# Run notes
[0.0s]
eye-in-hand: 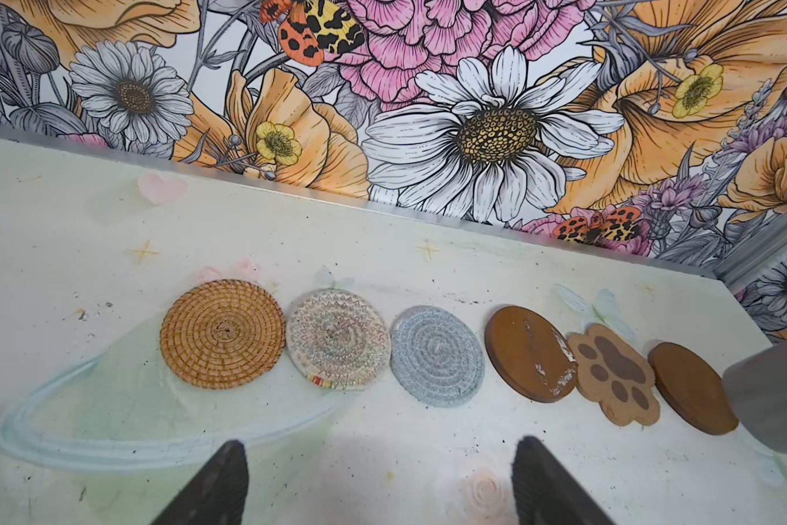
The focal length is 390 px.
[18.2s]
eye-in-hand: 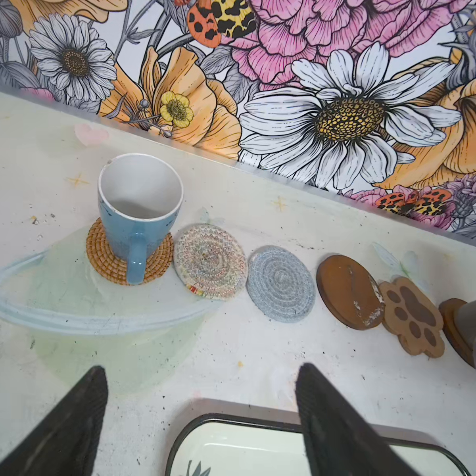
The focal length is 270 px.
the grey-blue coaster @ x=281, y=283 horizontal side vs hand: right
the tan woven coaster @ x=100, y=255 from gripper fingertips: 260 millimeters
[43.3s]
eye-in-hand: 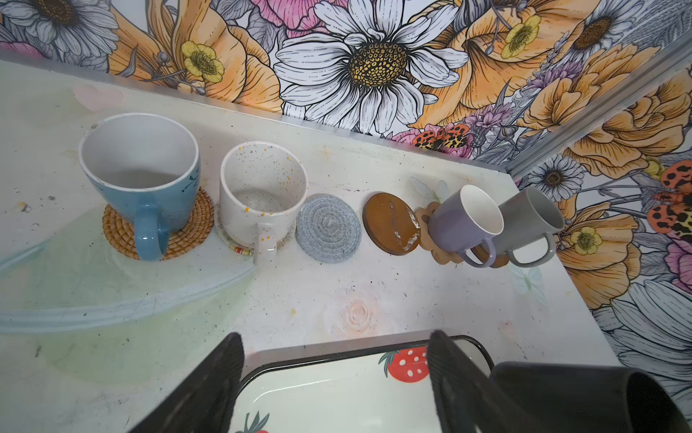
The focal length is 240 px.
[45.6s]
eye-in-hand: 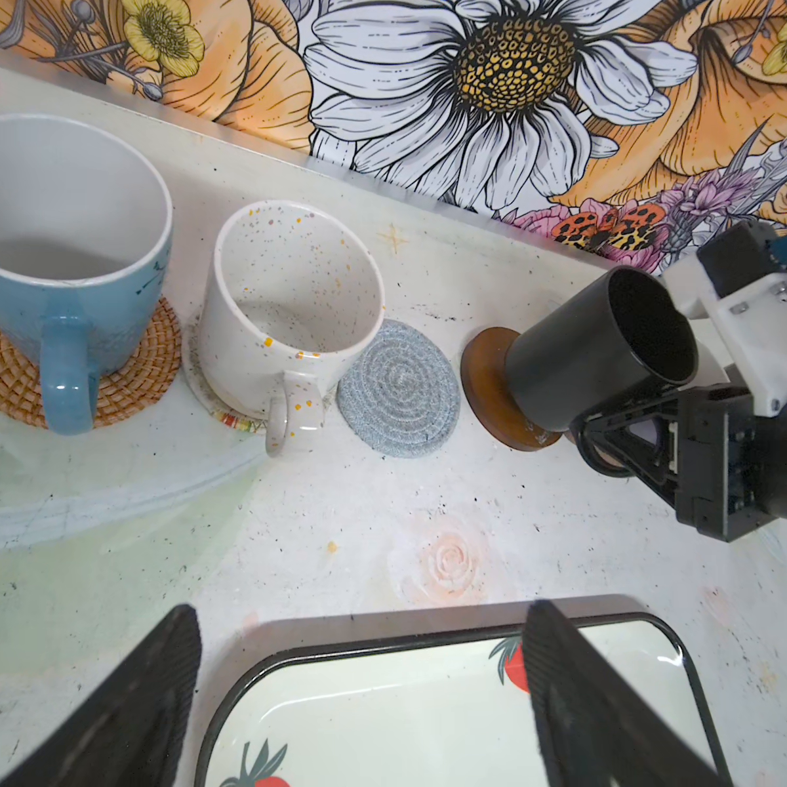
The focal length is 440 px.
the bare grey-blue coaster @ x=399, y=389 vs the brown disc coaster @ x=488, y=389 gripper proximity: the bare grey-blue coaster
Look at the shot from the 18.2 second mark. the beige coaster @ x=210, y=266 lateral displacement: 12 millimeters right
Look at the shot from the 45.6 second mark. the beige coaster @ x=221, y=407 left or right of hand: left
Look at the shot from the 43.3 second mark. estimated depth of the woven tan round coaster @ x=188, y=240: 285 millimeters
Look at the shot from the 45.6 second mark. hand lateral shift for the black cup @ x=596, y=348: 155 millimeters right
